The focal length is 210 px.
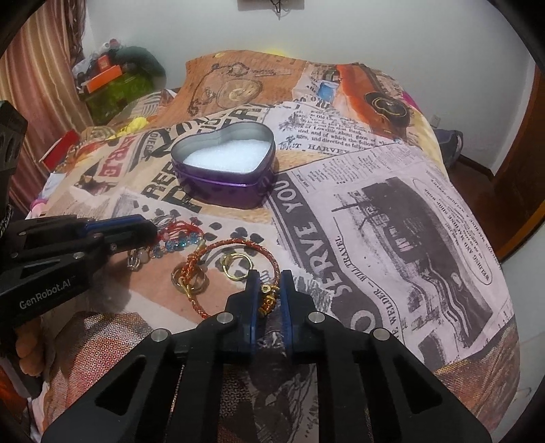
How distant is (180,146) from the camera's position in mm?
185

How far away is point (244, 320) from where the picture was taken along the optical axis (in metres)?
0.080

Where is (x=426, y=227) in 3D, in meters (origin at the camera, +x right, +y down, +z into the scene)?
(0.135, 0.002, 0.139)

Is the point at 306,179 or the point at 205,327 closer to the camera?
the point at 205,327

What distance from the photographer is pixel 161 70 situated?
3.826 feet

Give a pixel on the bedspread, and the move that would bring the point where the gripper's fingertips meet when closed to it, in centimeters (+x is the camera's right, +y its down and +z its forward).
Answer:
(391, 222), offset (10.0, -3.9, 1.9)

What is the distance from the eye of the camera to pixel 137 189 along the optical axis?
180 millimetres

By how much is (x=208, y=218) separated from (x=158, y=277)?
6.4 centimetres

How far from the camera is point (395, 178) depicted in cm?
18.3

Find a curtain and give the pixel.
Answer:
[41, 78]

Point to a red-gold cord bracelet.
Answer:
(238, 245)

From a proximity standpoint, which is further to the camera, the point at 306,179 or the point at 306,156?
the point at 306,156

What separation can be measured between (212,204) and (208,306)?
0.092 meters

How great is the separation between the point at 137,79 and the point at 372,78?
62.56 inches

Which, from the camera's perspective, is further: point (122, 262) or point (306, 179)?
point (306, 179)

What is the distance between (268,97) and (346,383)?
0.520 m

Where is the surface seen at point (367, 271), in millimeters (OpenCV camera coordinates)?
(68, 30, 126)

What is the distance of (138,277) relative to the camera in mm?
119

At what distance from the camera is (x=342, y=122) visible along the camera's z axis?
25.9 centimetres

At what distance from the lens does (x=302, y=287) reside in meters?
0.122
